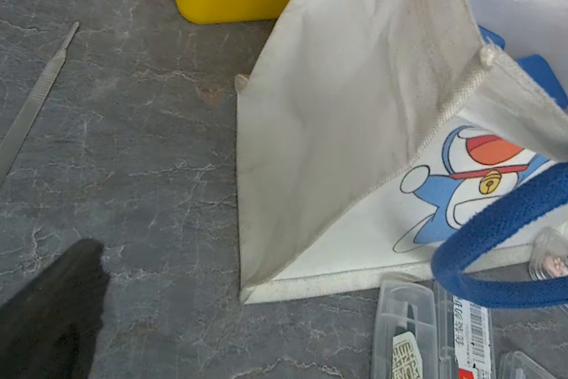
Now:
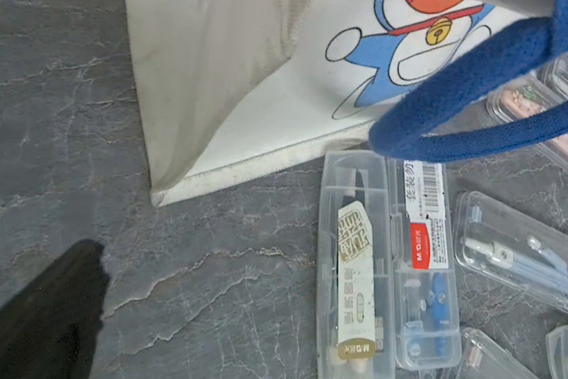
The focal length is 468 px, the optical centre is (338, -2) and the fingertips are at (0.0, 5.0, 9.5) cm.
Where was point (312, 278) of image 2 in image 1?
out of view
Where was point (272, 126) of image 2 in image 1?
[346, 246]
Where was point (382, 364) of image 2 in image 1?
out of view
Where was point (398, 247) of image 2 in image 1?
out of view
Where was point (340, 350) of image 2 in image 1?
out of view
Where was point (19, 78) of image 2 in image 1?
[155, 171]
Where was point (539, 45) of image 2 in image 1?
out of view
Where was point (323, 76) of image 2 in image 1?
[395, 205]
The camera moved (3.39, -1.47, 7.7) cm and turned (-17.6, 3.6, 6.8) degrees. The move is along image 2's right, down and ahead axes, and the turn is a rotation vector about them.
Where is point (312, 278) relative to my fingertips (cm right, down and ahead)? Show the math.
Match in image 1: out of view, so can't triangulate
Depth by eye ≈ 26.5 cm
Right of the camera ≈ -1.5 cm
Down from the camera ≈ 14.9 cm
From the fingertips = (right, down, depth) - fingertips = (-1.5, 14.9, 26.5) - (0.0, 5.0, 9.5) = (-1.5, 9.9, 17.0) cm
Would the fingertips close on that exact spot? no
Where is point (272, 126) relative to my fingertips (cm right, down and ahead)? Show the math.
Match in image 1: (346, 246)
Lens distortion: small
Corrected for the turn = (346, 246) rotated by (17.6, -3.6, -6.8) degrees = (335, 83)
Disparity in x = 335 - 272 = 63 px
Pixels from centre = 335 - 338 = -3 px
Depth = (focal length · move right - pixels from centre · move ahead) / disparity = (468 · 3.39 - (-3) · 7.7) / 63 = (1586.52 - (-23.1)) / 63 = 1609.62 / 63 = 25.5 cm
Right of the camera ≈ -3.6 cm
Down from the camera ≈ 6.6 cm
From the fingertips = (right, down, depth) - fingertips = (-3.6, 6.6, 25.5) - (0.0, 5.0, 9.5) = (-3.6, 1.6, 16.0) cm
Would the fingertips close on that exact spot? no
